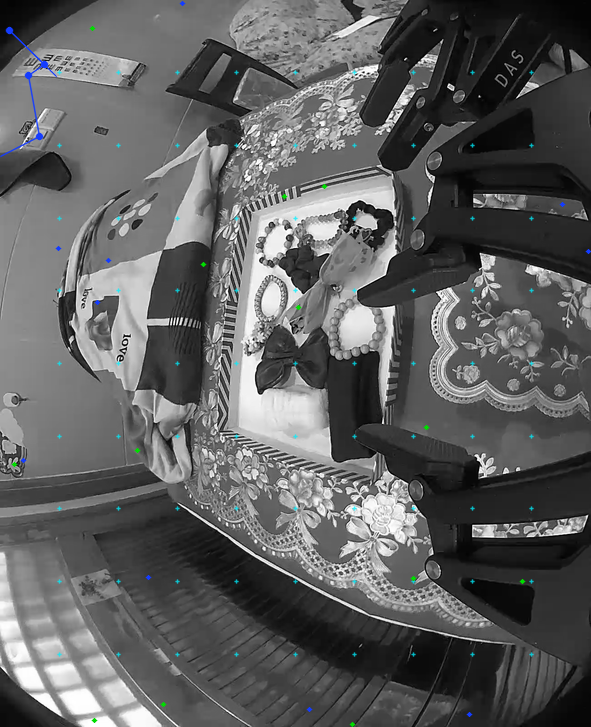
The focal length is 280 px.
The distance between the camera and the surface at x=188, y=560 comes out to 46 cm.
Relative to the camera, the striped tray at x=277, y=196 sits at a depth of 32 cm.
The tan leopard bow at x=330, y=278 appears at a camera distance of 28 cm.
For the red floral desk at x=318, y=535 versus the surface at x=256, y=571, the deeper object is the surface at x=256, y=571.
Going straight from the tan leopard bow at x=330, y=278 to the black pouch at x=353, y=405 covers 13 cm.
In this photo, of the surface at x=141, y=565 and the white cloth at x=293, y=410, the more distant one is the surface at x=141, y=565.
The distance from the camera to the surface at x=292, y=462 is 30 cm.
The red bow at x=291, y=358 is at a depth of 31 cm.
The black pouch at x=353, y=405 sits 26 cm from the camera.
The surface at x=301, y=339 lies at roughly 33 cm from the camera.
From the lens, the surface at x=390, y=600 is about 25 cm away.
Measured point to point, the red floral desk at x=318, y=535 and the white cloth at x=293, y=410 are 18 cm apart.
